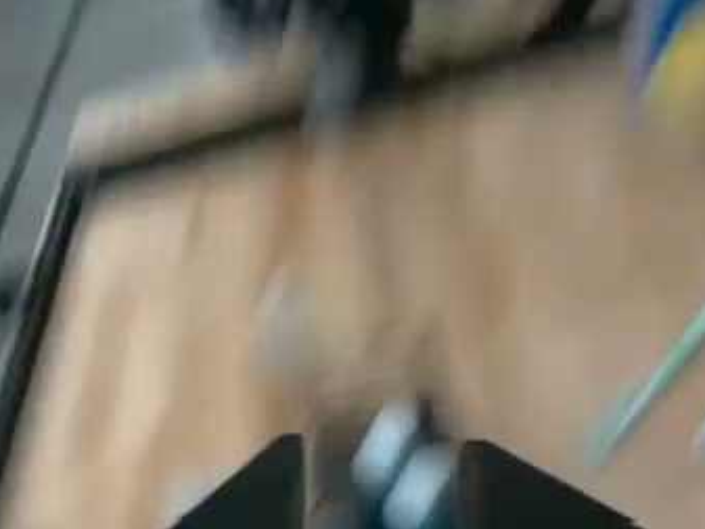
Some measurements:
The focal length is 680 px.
Question: Does reaching the green brush located at (630, 410) mean moving the hand left or right?
Answer: Right.

Question: Teleop check — nudging the hand 8 in forward, would it still be short of the green brush located at (630, 410)? Return a boolean.
Answer: True

